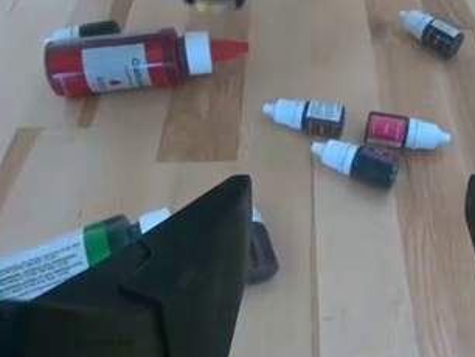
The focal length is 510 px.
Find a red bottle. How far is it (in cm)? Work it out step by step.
Pixel: (98, 64)
Edge pixels: (45, 71), (247, 48)
Size in the image = sqrt((247 - 45)**2 + (71 - 48)**2) = 203 px
Actual size ~ 12.1 cm
Depth = focal length * actual size / size in the image = 510 * 12.1 / 203 = 30.4 cm
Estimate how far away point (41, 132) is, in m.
0.300
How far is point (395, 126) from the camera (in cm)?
28.6
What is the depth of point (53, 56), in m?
0.297
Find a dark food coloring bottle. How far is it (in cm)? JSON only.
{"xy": [432, 31], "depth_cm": 34.6}
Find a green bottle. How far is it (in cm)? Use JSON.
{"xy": [19, 275], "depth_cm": 20.8}
